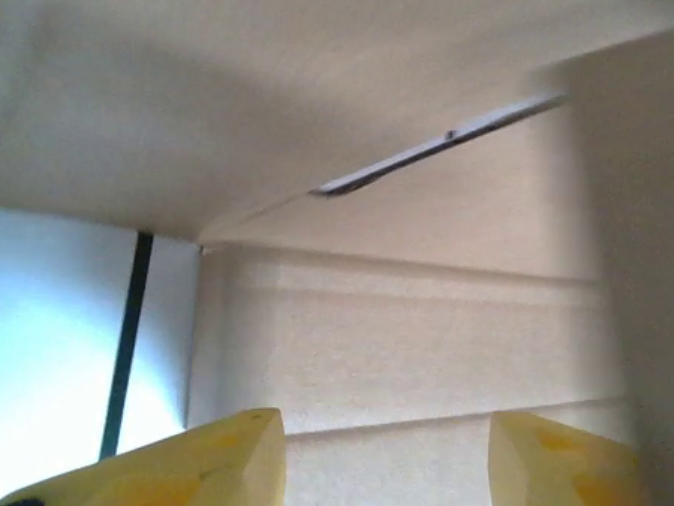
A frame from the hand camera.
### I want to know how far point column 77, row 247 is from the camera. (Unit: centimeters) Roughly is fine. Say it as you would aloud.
fourteen centimetres

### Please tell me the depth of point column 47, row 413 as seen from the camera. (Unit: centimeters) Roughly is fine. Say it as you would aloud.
thirteen centimetres

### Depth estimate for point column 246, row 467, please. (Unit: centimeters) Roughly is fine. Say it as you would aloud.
seven centimetres

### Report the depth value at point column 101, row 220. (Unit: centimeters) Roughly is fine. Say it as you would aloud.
fourteen centimetres

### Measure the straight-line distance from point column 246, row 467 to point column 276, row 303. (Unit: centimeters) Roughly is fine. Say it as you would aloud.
nine centimetres

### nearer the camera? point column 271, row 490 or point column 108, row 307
point column 271, row 490

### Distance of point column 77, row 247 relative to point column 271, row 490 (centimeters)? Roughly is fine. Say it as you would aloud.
eight centimetres

